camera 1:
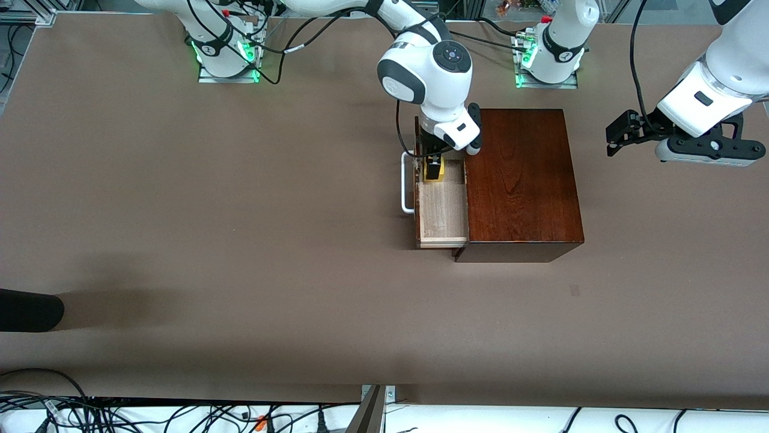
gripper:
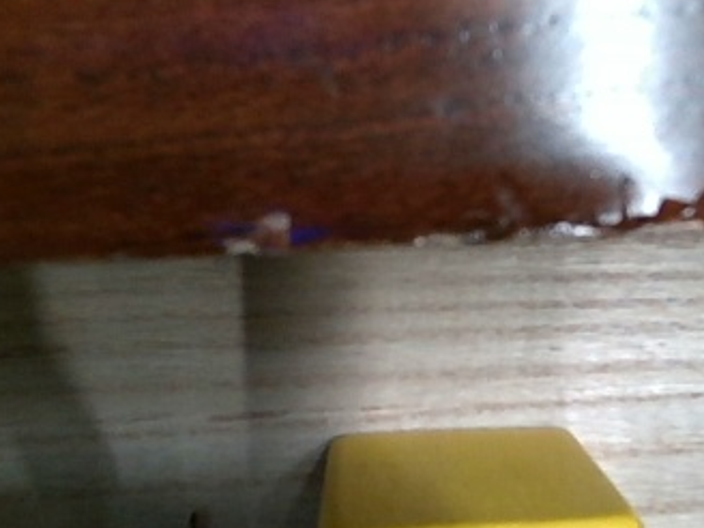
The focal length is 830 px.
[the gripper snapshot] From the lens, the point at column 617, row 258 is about 16 centimetres away.
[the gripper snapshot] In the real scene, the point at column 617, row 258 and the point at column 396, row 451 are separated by 6 centimetres, point to point.
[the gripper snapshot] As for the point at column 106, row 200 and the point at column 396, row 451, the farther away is the point at column 396, row 451.
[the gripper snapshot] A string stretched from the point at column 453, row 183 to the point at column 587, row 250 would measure 10 centimetres.
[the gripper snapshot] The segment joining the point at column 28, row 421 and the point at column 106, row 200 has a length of 10 centimetres.
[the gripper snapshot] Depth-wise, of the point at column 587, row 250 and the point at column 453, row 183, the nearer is the point at column 453, row 183.
